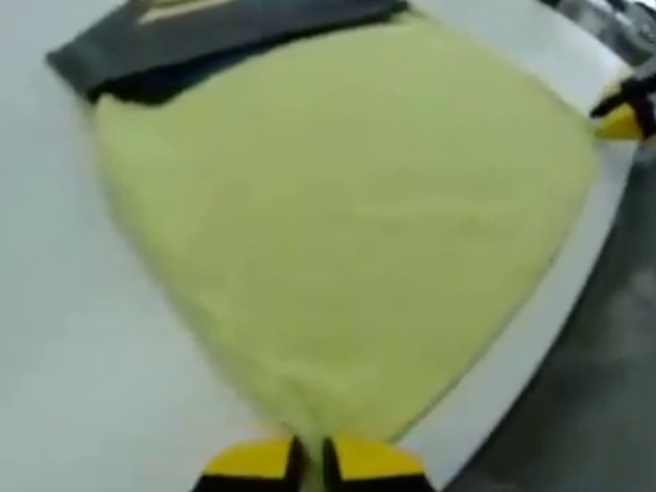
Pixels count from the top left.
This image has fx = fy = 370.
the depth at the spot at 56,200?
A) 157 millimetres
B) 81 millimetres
A
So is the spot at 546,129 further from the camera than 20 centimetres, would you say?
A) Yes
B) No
A
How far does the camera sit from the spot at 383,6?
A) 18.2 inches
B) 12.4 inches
B
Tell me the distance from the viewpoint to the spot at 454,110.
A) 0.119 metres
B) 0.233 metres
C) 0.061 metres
B
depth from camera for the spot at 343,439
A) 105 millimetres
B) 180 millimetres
A
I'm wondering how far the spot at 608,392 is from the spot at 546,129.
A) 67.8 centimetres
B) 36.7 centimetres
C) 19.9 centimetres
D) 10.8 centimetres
C
